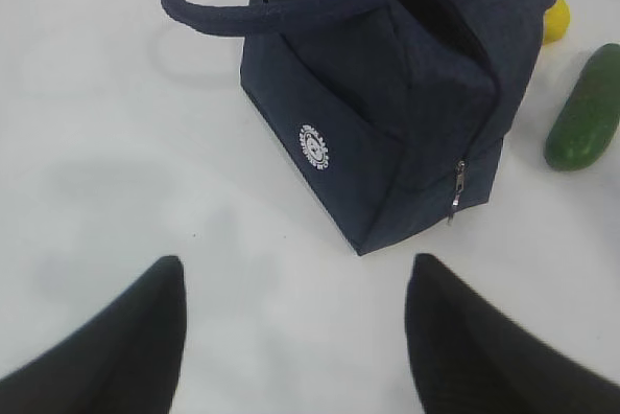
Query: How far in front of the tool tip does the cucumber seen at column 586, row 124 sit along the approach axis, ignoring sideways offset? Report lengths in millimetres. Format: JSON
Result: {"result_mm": 242}
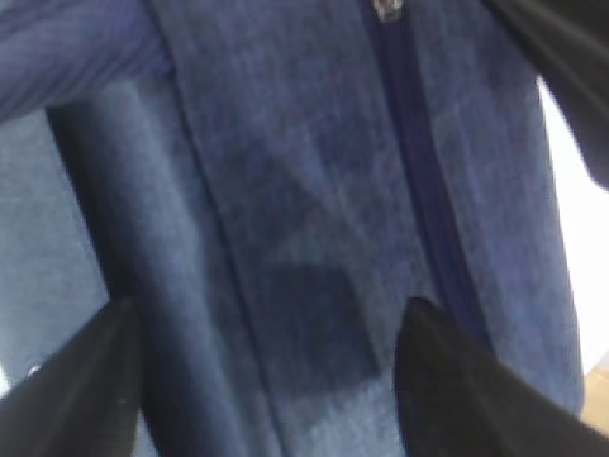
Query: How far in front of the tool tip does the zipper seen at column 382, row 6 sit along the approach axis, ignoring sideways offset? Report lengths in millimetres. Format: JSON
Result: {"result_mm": 7}
